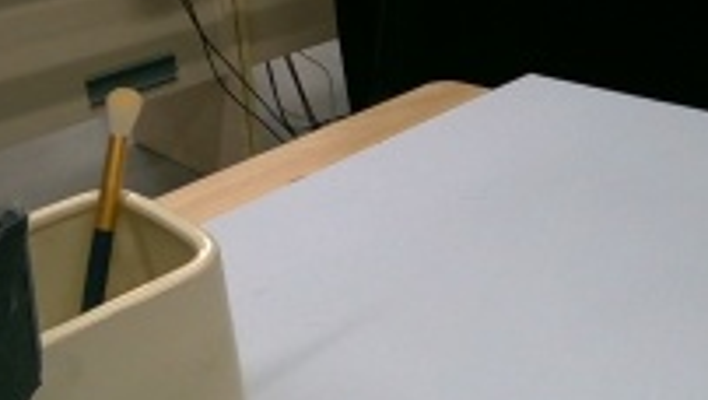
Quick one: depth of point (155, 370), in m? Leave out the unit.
0.23

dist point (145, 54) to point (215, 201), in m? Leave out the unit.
1.09

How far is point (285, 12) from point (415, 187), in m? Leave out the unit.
1.34

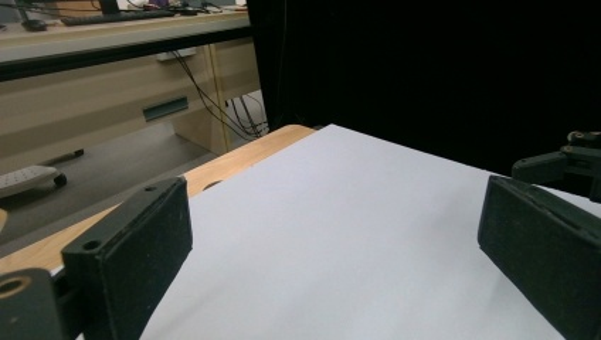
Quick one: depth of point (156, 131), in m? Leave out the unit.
2.07

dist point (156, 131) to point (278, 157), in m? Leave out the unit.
1.86

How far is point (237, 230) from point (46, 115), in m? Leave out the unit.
1.15

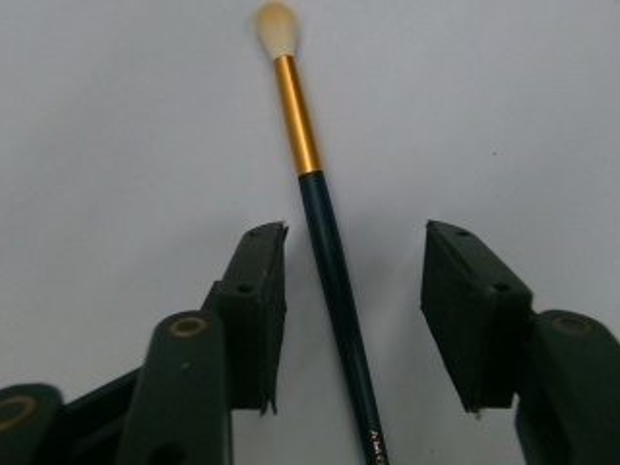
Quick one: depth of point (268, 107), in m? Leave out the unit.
0.13

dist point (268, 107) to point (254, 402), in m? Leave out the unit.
0.09

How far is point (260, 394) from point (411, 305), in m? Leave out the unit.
0.06

